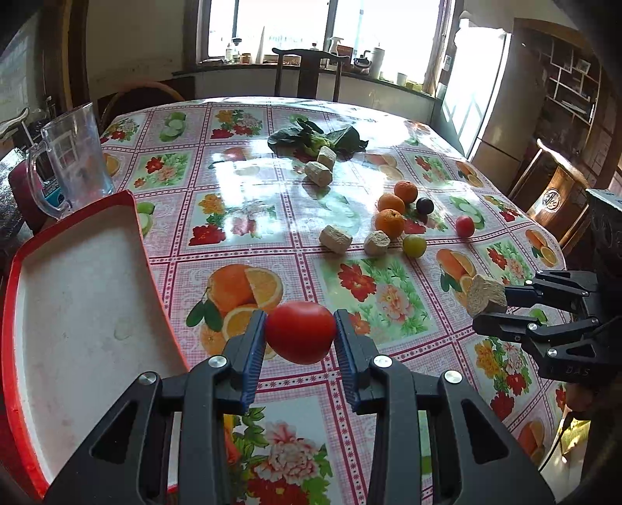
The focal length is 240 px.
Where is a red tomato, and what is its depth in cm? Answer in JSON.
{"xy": [300, 336], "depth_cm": 10.2}
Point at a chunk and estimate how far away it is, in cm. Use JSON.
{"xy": [486, 294], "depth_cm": 13.1}
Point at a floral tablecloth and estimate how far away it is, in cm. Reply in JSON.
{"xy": [373, 288], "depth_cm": 21.6}
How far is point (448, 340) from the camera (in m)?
0.181
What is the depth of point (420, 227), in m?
0.290
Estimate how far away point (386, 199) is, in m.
0.276
